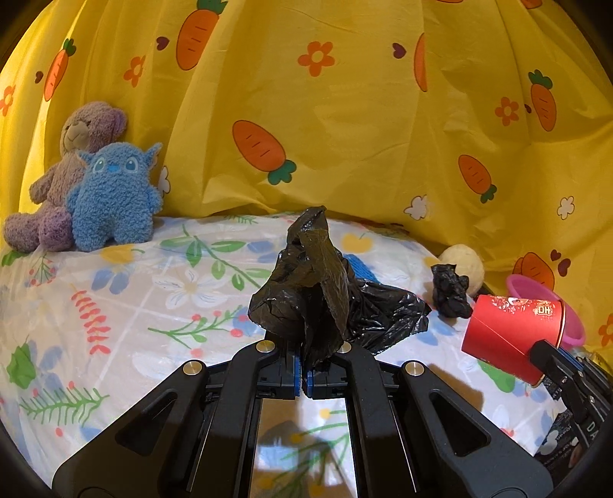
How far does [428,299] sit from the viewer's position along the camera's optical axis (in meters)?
0.341

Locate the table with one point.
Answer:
(114, 306)

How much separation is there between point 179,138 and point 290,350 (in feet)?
1.308

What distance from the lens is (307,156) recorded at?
0.453 m

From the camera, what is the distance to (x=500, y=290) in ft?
1.727

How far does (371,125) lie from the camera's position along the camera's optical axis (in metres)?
0.371

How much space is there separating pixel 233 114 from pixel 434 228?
519 millimetres

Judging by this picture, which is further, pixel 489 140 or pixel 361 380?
pixel 489 140

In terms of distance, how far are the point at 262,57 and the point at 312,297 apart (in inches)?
18.83

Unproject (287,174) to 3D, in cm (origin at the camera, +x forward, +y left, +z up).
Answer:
(48.3, 3.3, 14.8)

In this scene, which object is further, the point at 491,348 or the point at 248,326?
the point at 248,326

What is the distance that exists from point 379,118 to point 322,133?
4.52 inches

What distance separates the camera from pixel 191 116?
314mm

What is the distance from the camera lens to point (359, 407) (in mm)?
52

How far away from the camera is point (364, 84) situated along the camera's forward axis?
0.335 m

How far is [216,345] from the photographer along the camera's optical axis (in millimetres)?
215

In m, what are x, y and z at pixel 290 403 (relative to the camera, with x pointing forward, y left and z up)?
(0.173, 0.011, -0.142)

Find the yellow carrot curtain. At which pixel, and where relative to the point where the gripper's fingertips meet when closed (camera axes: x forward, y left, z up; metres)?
[345,114], offset (0.248, -0.077, 0.274)
